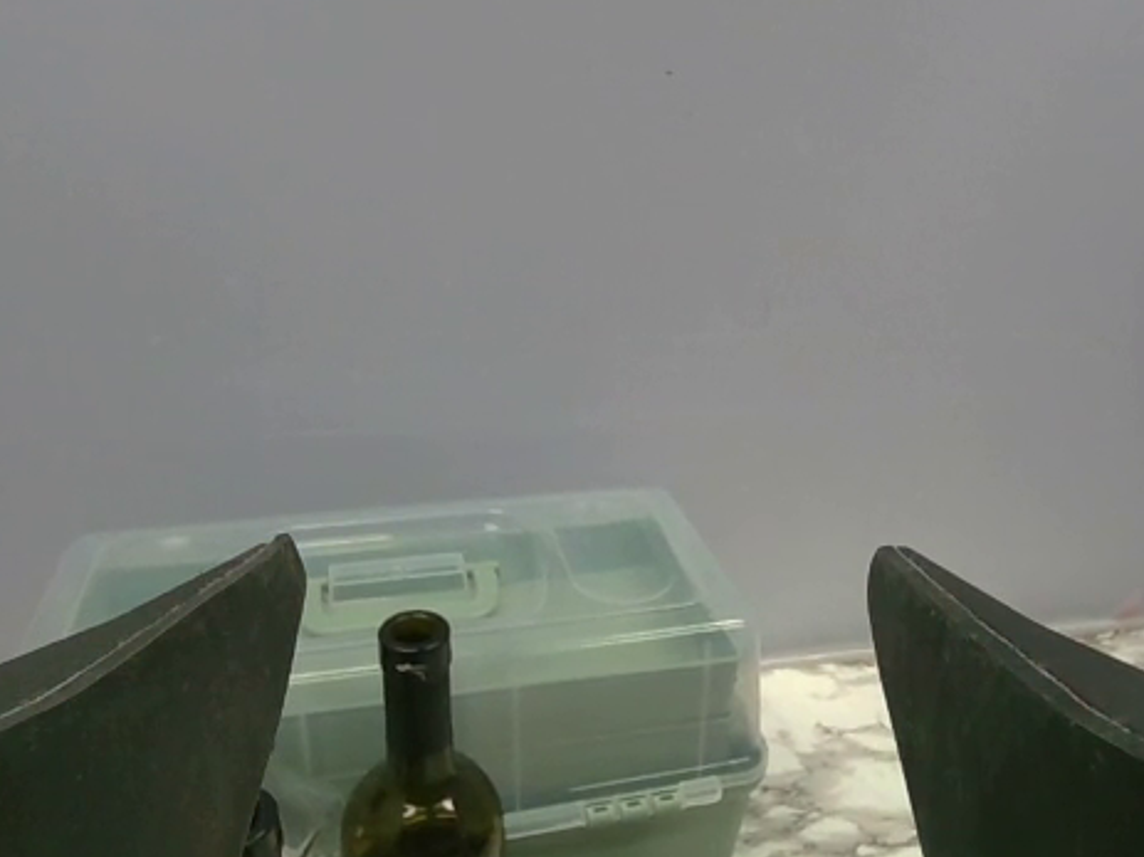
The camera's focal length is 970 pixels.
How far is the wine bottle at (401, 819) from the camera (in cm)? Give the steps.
True span ≈ 6.8 cm
Edge pixels: (344, 819), (500, 819)
Span in pixels = 500 - 344 = 156 px
Depth = focal length · true span / span in pixels = 970 · 6.8 / 156 = 42.3 cm
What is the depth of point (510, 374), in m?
0.722
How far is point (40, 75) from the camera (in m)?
0.573
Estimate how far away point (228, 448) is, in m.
0.693
